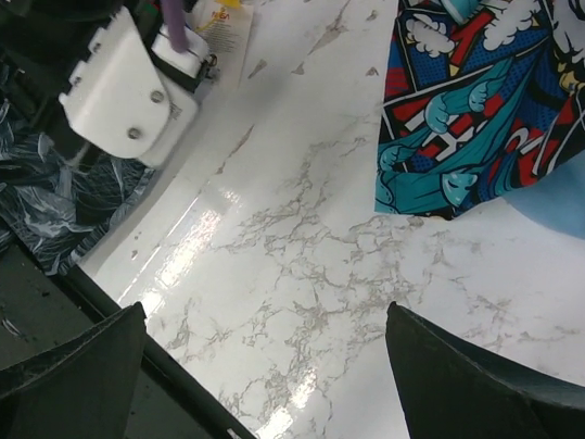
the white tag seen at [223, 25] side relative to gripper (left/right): left
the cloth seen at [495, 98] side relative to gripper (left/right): right
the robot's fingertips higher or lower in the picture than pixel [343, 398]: higher
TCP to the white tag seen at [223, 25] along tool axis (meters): 0.318
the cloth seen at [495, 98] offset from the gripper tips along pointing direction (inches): 8.6
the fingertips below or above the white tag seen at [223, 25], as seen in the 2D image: below
